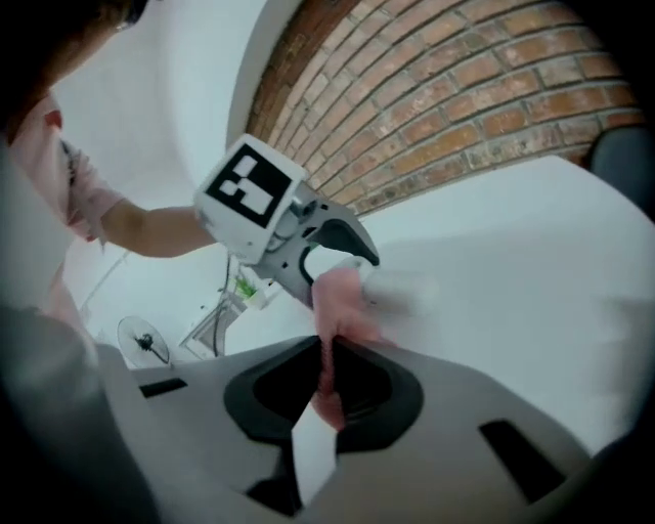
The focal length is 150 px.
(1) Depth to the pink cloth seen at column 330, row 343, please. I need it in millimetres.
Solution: 102mm
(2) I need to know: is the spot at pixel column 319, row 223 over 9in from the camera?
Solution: No
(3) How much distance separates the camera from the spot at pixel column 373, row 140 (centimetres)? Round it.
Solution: 36cm
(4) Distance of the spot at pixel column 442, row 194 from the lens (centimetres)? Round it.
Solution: 29cm
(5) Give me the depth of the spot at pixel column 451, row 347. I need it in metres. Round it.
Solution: 0.08m
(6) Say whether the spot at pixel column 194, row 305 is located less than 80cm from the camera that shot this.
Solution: No
